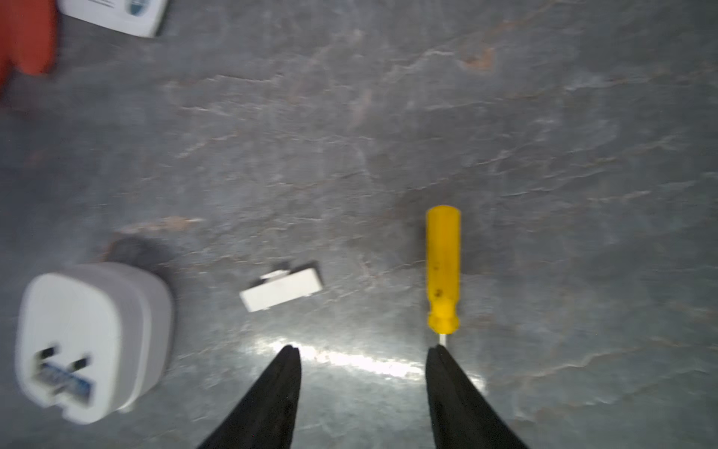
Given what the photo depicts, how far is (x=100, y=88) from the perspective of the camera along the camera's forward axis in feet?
0.699

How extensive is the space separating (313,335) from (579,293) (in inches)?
6.47

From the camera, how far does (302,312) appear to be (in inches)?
6.96

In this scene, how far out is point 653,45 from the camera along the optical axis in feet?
0.445

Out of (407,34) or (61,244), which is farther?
(61,244)

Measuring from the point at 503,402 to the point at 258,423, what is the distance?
0.154 meters

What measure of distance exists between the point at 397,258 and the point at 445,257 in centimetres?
3.2

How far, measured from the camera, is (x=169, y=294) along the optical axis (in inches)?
7.85

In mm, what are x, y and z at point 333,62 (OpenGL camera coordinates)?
(-19, 99, -171)

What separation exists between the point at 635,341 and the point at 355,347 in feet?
0.520

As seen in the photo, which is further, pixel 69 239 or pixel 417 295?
pixel 69 239

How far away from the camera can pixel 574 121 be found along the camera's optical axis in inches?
5.64

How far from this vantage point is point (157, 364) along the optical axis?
0.193 meters

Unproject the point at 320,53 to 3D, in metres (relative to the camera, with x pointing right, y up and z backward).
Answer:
(-0.028, 0.106, -0.173)

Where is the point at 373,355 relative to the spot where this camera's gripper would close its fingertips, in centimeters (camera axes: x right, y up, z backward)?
(0.8, -3.4, -7.2)

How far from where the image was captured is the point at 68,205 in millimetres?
221

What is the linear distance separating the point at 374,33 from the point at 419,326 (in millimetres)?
180

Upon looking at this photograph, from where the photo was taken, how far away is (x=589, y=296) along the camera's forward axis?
5.60 inches

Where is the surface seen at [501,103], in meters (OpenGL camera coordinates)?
(0.084, 0.064, -0.151)

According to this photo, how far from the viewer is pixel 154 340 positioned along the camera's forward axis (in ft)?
0.615

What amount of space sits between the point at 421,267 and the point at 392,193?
4.8cm

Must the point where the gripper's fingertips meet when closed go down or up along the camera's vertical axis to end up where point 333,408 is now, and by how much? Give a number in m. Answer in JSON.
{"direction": "down", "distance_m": 0.071}

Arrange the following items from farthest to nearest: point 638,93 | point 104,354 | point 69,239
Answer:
point 69,239
point 104,354
point 638,93

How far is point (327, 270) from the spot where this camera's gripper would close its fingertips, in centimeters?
8.3

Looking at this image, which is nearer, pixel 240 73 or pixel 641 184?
pixel 641 184

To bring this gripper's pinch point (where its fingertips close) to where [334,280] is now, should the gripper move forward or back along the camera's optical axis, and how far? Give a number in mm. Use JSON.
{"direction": "forward", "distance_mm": 77}

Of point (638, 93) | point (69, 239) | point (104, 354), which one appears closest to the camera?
point (638, 93)
